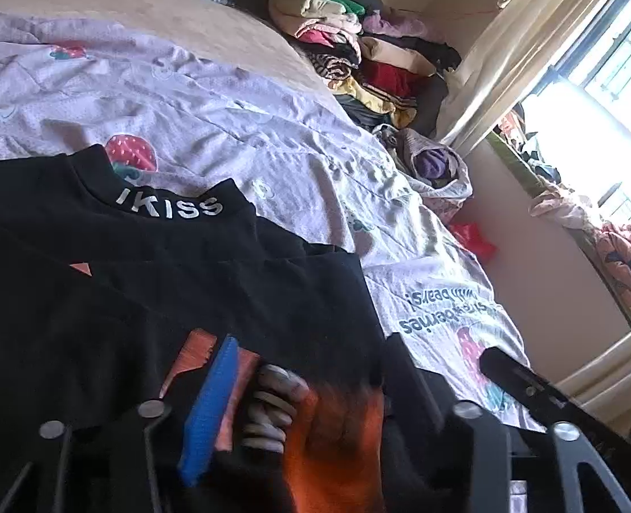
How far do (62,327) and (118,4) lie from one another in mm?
943

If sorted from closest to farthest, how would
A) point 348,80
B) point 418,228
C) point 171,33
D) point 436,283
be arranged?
point 436,283 → point 418,228 → point 171,33 → point 348,80

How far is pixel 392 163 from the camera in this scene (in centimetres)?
79.0

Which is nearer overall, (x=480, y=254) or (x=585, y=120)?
(x=480, y=254)

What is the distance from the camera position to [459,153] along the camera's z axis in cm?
176.2

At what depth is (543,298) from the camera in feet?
4.64

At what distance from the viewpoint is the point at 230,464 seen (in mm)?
155

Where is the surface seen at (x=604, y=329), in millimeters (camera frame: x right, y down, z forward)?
(1307, 325, 1162)

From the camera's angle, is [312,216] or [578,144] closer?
[312,216]

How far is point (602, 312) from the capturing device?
3.877 ft

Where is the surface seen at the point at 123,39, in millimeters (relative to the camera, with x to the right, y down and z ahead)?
(-286, -328, 396)

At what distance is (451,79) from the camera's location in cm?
167.7

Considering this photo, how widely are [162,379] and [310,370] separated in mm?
111

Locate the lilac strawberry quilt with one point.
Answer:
[25,89]

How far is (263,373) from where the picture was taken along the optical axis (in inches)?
7.92

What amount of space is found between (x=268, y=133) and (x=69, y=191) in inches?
13.16

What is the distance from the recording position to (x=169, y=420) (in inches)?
2.78

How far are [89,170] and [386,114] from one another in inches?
67.60
